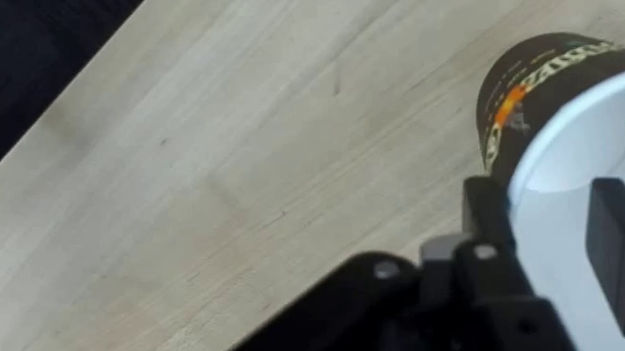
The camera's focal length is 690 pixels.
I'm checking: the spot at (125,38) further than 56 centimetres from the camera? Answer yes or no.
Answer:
No
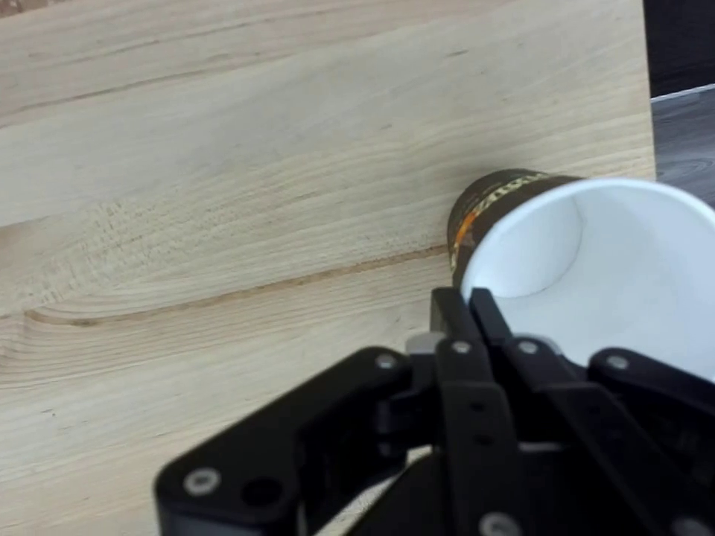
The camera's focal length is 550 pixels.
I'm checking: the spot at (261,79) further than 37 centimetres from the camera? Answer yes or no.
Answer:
No
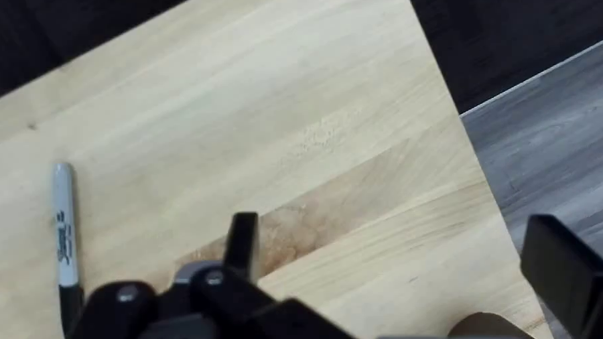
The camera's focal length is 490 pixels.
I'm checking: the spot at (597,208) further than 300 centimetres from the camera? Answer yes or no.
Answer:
No
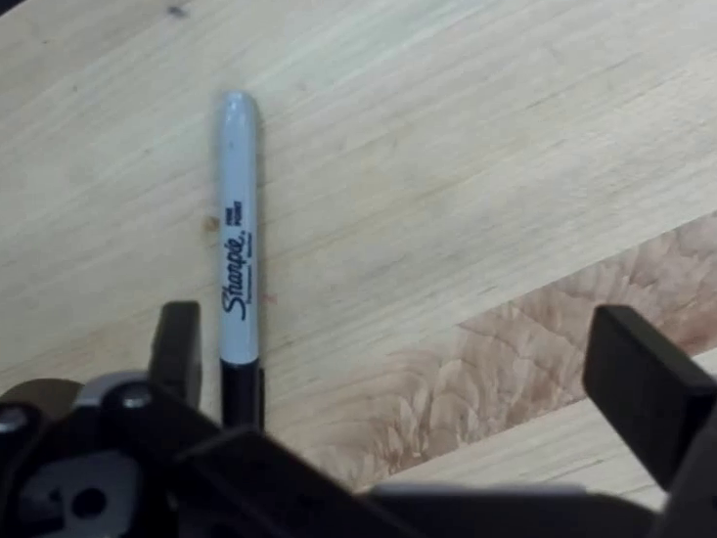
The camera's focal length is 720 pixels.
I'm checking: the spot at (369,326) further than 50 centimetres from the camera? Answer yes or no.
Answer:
No
